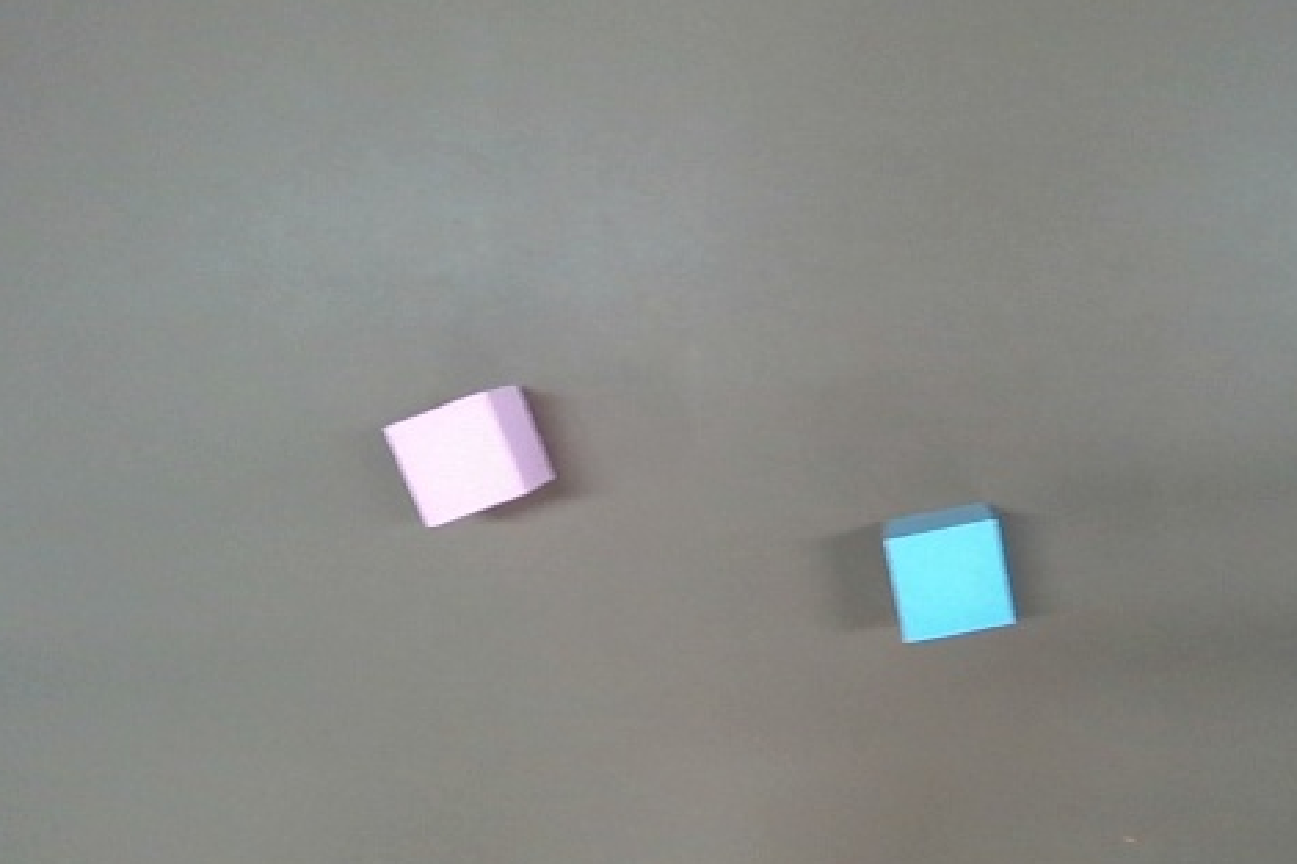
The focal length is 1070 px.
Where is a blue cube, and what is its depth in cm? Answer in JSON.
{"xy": [950, 575], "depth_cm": 58.4}
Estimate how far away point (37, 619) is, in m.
0.68
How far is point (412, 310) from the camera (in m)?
0.63
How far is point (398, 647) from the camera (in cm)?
67.4
